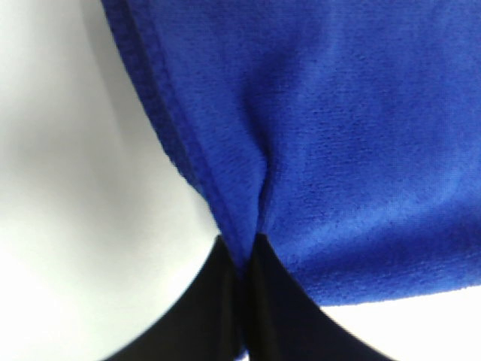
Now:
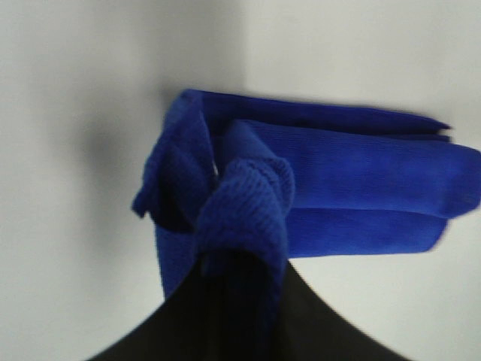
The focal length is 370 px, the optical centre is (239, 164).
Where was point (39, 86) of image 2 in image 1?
out of view
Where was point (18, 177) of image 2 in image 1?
[68, 111]
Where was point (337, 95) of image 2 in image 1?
out of view
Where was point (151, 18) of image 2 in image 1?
out of view
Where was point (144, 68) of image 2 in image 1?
out of view
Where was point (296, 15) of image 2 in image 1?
out of view
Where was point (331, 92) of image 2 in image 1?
out of view
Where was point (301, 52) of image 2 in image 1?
out of view
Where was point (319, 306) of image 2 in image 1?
on the gripper
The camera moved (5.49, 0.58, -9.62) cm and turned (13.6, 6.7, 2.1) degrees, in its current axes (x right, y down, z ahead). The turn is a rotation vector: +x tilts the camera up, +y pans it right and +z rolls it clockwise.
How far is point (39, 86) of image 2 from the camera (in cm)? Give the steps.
In image 1: out of view, so can't triangulate
Depth by eye ≈ 20.6 cm
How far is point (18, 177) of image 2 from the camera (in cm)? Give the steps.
In image 1: (68, 111)
Lens distortion: small
With the camera's turn undone = (68, 111) rotated by (-13.6, -6.7, -2.1) degrees = (13, 206)
Shift in y = 206 - 177 = 29 px
Pixels from centre = 206 - 164 = 42 px
Depth = (focal length × move down - pixels from centre × move ahead) / shift = (370 × 0.58 - 42 × (-9.62)) / 29 = (214.6 - (-404.04)) / 29 = 618.64 / 29 = 21.3 cm
